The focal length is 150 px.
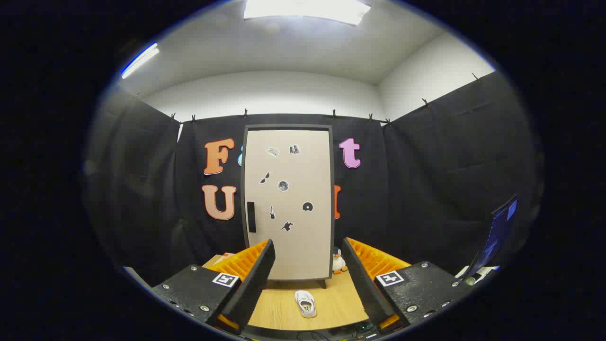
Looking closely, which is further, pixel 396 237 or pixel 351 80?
pixel 351 80

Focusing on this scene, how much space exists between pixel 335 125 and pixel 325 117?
0.131 m

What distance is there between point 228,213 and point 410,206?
1.427 metres

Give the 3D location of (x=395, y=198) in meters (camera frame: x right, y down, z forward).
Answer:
(0.764, 0.213, 1.181)

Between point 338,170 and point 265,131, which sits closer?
point 265,131

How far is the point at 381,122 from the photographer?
1388mm

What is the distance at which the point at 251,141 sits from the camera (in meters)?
0.616

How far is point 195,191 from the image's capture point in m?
1.032

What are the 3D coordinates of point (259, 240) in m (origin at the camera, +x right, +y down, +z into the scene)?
(-0.198, 0.305, 0.573)

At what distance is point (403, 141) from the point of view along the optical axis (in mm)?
1149

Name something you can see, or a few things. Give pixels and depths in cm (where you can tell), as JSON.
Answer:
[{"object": "ceiling light panel", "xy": [305, 9]}, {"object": "single white shoe", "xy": [306, 303]}, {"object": "cabinet door", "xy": [293, 246], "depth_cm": 58.6}, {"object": "dark monitor", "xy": [497, 237]}, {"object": "wooden table", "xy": [279, 312]}, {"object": "shoe cabinet", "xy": [287, 203], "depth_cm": 60.2}]

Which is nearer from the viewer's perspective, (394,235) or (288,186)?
(288,186)

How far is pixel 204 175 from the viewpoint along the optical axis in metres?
1.059

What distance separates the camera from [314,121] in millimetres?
1230

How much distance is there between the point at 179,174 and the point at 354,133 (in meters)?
1.600

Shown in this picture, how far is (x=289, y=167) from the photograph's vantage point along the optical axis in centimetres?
61.9

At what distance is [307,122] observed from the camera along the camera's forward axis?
1.217 meters

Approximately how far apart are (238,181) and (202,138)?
1.928 ft
